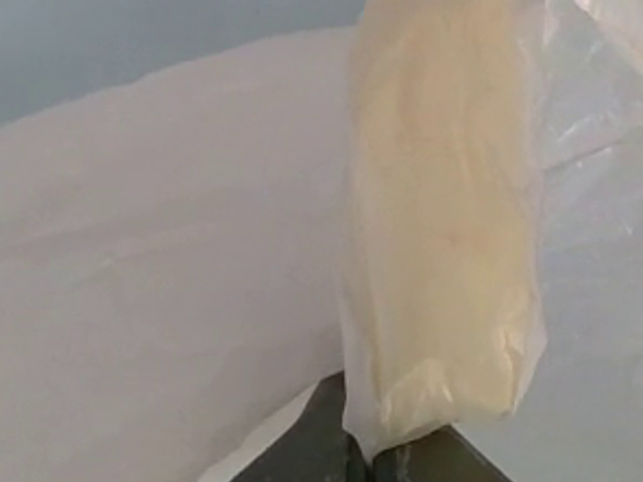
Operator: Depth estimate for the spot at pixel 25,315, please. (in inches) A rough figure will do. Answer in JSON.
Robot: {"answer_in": 16}
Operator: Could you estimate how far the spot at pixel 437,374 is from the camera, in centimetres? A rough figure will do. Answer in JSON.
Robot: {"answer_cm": 11}
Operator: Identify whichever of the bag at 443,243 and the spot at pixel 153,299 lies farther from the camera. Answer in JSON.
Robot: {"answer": "spot at pixel 153,299"}
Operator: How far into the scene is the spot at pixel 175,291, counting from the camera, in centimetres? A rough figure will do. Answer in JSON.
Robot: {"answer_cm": 41}
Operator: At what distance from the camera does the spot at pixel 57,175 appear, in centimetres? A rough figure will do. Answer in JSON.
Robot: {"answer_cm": 43}
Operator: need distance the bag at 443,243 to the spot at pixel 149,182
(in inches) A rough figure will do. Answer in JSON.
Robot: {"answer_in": 13}
